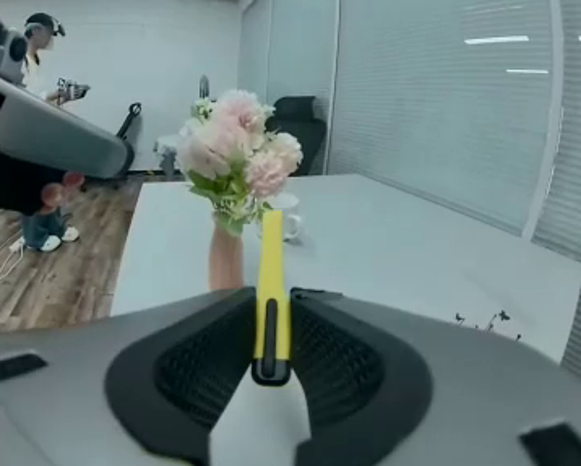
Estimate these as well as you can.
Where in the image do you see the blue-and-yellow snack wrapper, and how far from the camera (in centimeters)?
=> I don't see the blue-and-yellow snack wrapper anywhere in the frame.
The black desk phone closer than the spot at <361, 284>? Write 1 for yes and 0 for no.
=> I can't tell, because I don't see any black desk phone.
Which is more close to camera, the spot at <239, 20> or the slim yellow-and-black utility knife?
=> the slim yellow-and-black utility knife
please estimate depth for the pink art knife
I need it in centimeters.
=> This image doesn't seem to have a pink art knife in it.
